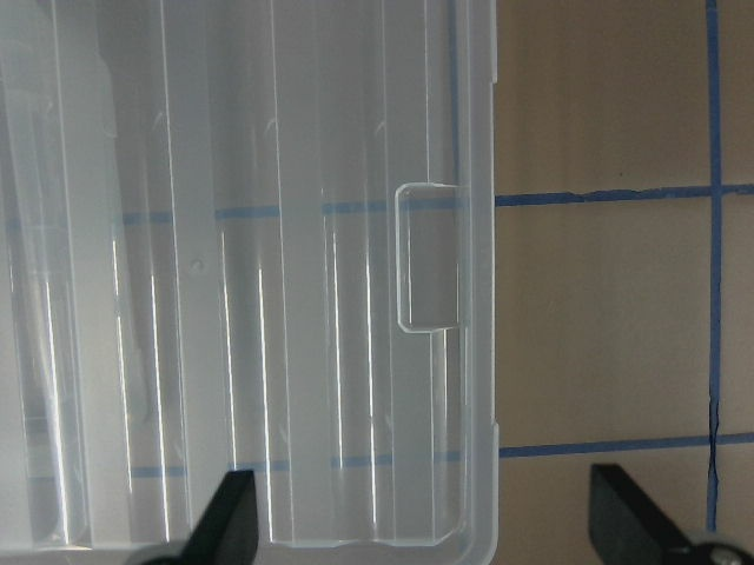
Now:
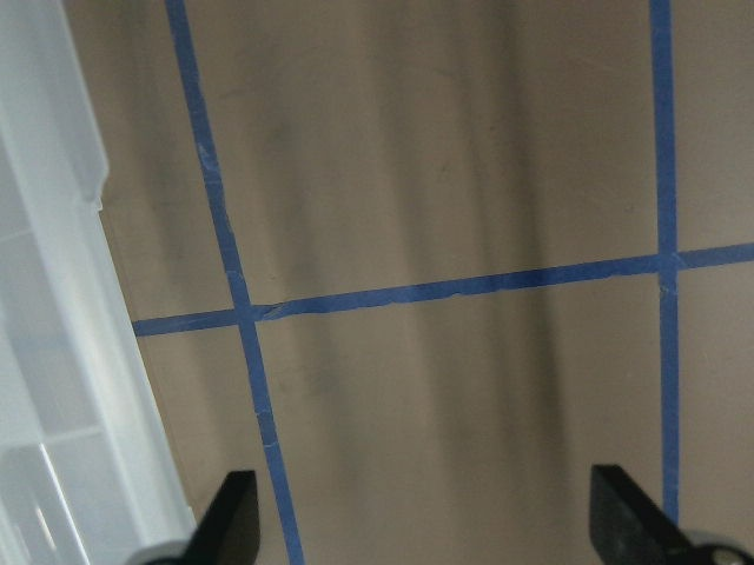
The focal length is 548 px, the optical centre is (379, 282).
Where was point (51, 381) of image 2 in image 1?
[58, 246]
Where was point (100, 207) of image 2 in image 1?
[112, 136]
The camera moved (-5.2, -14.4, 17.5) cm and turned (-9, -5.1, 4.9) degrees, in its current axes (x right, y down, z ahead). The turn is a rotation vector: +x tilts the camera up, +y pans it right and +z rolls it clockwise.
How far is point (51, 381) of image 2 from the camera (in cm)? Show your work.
In image 1: (58, 246)
Lens distortion: small
Without the rotation = (58, 246) rotated by (9, 5.1, -4.9) degrees = (110, 187)
Parallax in y = 187 - 381 = -194 px
Pixels from centre = 187 - 282 = -95 px
Depth = (focal length * move down - pixels from centre * move ahead) / parallax = (548 * (-14.4) - (-95) * 17.5) / (-194) = (-7891.2 - (-1662.5)) / (-194) = -6228.7 / (-194) = 32.1 cm
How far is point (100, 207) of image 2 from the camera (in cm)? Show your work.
In image 1: (112, 136)
Lens distortion: small
Without the rotation = (112, 136) rotated by (9, 5.1, -4.9) degrees = (143, 69)
Parallax in y = 69 - 207 = -138 px
Pixels from centre = 69 - 282 = -213 px
Depth = (focal length * move down - pixels from centre * move ahead) / parallax = (548 * (-14.4) - (-213) * 17.5) / (-138) = (-7891.2 - (-3727.5)) / (-138) = -4163.7 / (-138) = 30.2 cm
